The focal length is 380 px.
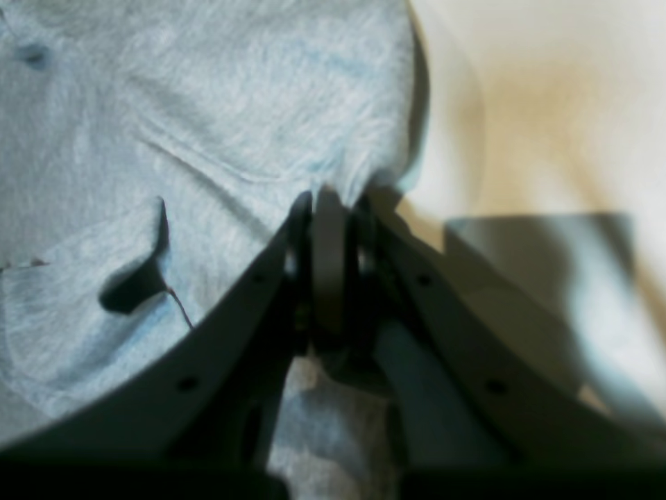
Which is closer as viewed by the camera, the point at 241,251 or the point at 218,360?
the point at 218,360

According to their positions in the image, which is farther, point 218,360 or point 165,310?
point 165,310

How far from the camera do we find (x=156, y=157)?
15.1 cm

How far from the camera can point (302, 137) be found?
4.86 inches

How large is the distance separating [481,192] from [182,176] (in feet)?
0.350

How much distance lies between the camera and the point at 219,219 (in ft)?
0.450

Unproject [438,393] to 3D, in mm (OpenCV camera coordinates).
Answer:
(18, 24, 65)

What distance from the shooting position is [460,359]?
62mm

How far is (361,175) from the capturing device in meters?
0.110

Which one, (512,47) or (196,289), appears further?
(196,289)

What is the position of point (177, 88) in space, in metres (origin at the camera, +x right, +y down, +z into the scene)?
(-0.058, -0.061, 0.145)

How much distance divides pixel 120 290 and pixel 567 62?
0.552ft

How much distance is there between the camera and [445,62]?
0.106 metres

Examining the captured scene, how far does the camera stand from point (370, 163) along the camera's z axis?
0.108 m

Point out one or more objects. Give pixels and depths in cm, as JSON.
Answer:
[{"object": "T-shirt", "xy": [139, 126], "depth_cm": 15.4}]

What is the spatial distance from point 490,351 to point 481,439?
1.6 cm

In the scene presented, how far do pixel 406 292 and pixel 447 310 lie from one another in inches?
0.39

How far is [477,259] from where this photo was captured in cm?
10.9
